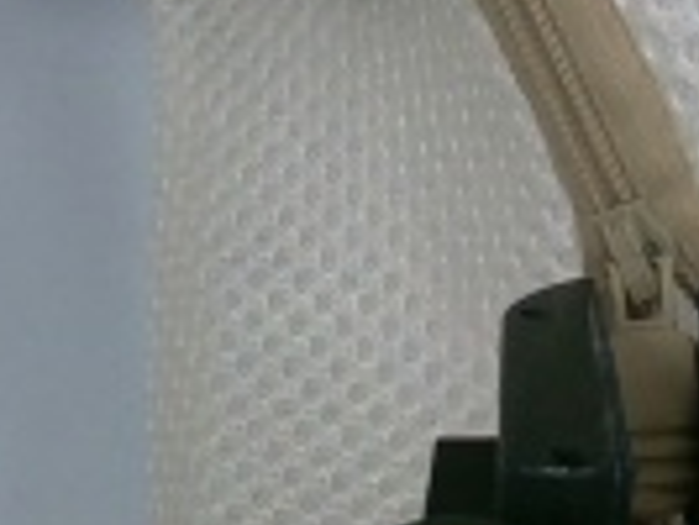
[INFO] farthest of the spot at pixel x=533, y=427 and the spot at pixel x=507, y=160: the spot at pixel x=507, y=160
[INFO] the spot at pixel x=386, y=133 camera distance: 12.3 centimeters
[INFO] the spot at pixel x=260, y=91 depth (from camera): 13.9 centimeters
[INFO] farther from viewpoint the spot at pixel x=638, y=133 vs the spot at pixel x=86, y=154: the spot at pixel x=86, y=154
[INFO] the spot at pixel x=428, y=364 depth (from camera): 11.9 centimeters
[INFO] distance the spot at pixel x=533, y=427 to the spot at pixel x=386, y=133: 5.3 centimeters
